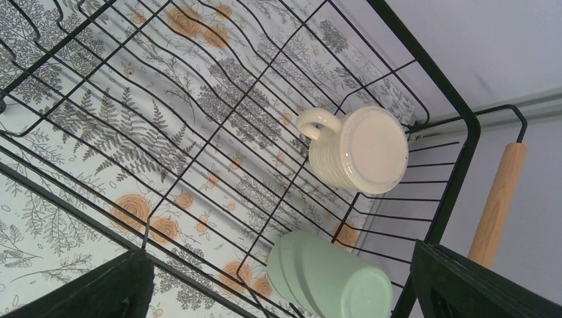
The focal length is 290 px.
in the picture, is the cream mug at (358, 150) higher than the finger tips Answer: yes
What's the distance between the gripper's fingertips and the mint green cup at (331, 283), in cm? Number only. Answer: 18.2
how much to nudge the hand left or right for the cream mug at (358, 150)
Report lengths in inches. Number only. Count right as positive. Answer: 3.0
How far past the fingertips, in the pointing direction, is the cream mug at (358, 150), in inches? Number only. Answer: 8.7
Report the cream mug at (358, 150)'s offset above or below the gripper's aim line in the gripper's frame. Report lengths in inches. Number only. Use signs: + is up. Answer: -2.1
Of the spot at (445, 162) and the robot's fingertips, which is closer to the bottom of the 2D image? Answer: the robot's fingertips
